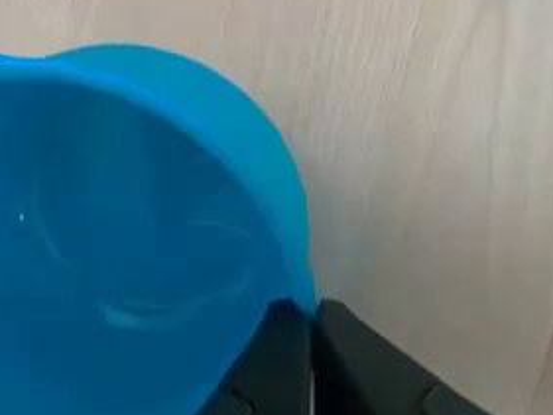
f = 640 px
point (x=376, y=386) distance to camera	7.5 centimeters.
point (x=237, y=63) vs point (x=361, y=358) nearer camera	Point (x=361, y=358).
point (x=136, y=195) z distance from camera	14.9 centimeters.
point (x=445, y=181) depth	15.2 centimeters.
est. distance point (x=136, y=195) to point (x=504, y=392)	9.5 centimeters.
